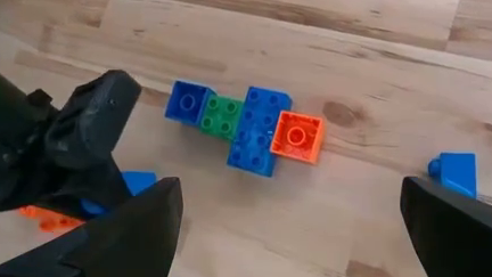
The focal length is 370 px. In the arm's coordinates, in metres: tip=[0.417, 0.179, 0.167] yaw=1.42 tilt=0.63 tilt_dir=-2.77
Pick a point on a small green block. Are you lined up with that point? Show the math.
Small green block: pixel (222, 112)
Where the gripper would land if it went straight down: (356, 193)
Error right in the picture ~ -0.099 m
Error up in the picture ~ 0.063 m
Picture right, in the arm's axes = (cos(yaw), sin(yaw)) = (cos(1.42), sin(1.42)) = (0.150, 0.989)
Picture up, in the arm's axes = (-sin(yaw), cos(yaw)) = (-0.989, 0.150)
Move = error right * picture right + error up * picture up = -0.099 * (0.150, 0.989) + 0.063 * (-0.989, 0.150) = (-0.077, -0.088) m
Goal = tip + move = (0.417, 0.179) + (-0.077, -0.088) = (0.340, 0.091) m
Distance to move = sqrt((-0.077)**2 + (-0.088)**2) = 0.117 m
Lined up (within 0.02 m)? 0.117 >= 0.02, so no
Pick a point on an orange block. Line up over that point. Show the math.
Orange block: pixel (301, 128)
Where the gripper would land if it went straight down: (356, 193)
Error right in the picture ~ -0.036 m
Error up in the picture ~ 0.047 m
Picture right, in the arm's axes = (cos(yaw), sin(yaw)) = (cos(1.42), sin(1.42)) = (0.150, 0.989)
Picture up, in the arm's axes = (-sin(yaw), cos(yaw)) = (-0.989, 0.150)
Move = error right * picture right + error up * picture up = -0.036 * (0.150, 0.989) + 0.047 * (-0.989, 0.150) = (-0.052, -0.029) m
Goal = tip + move = (0.417, 0.179) + (-0.052, -0.029) = (0.365, 0.150) m
Distance to move = sqrt((-0.052)**2 + (-0.029)**2) = 0.060 m
Lined up before the move (within 0.02 m)? 0.060 >= 0.02, so no
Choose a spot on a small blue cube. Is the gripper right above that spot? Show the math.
Small blue cube: pixel (452, 168)
Where the gripper would land if it went straight down: (356, 193)
Error right in the picture ~ 0.061 m
Error up in the picture ~ 0.015 m
Picture right, in the arm's axes = (cos(yaw), sin(yaw)) = (cos(1.42), sin(1.42)) = (0.150, 0.989)
Picture up, in the arm's axes = (-sin(yaw), cos(yaw)) = (-0.989, 0.150)
Move = error right * picture right + error up * picture up = 0.061 * (0.150, 0.989) + 0.015 * (-0.989, 0.150) = (-0.006, 0.063) m
Goal = tip + move = (0.417, 0.179) + (-0.006, 0.063) = (0.411, 0.242) m
Distance to move = sqrt((-0.006)**2 + 0.063**2) = 0.063 m
Lined up (within 0.02 m)? 0.063 >= 0.02, so no
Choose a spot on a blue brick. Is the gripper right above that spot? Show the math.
Blue brick: pixel (189, 97)
Where the gripper would land if it went straight down: (356, 193)
Error right in the picture ~ -0.128 m
Error up in the picture ~ 0.078 m
Picture right, in the arm's axes = (cos(yaw), sin(yaw)) = (cos(1.42), sin(1.42)) = (0.150, 0.989)
Picture up, in the arm's axes = (-sin(yaw), cos(yaw)) = (-0.989, 0.150)
Move = error right * picture right + error up * picture up = -0.128 * (0.150, 0.989) + 0.078 * (-0.989, 0.150) = (-0.096, -0.115) m
Goal = tip + move = (0.417, 0.179) + (-0.096, -0.115) = (0.321, 0.064) m
Distance to move = sqrt((-0.096)**2 + (-0.115)**2) = 0.150 m
Lined up (within 0.02 m)? 0.150 >= 0.02, so no
